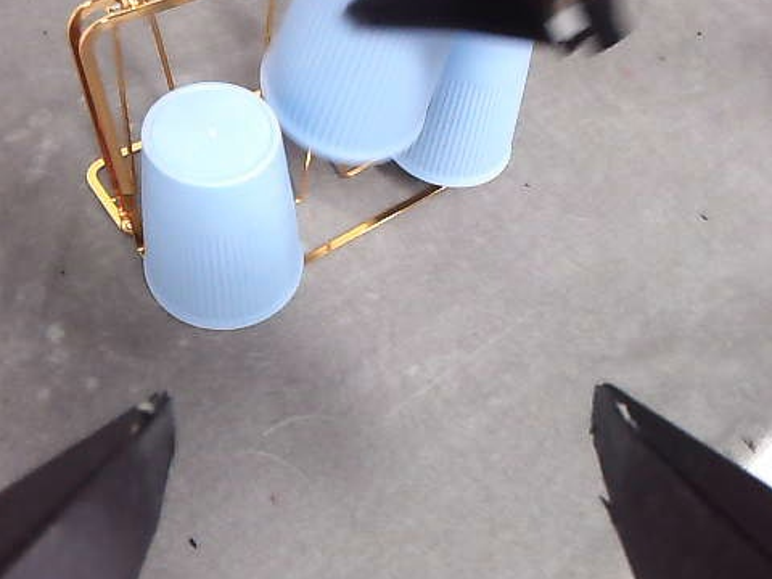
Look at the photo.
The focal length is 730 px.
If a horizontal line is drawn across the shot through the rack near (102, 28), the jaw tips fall below it.
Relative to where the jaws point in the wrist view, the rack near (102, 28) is 45 mm up.
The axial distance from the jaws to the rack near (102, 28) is 208 mm.
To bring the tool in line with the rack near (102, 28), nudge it left.
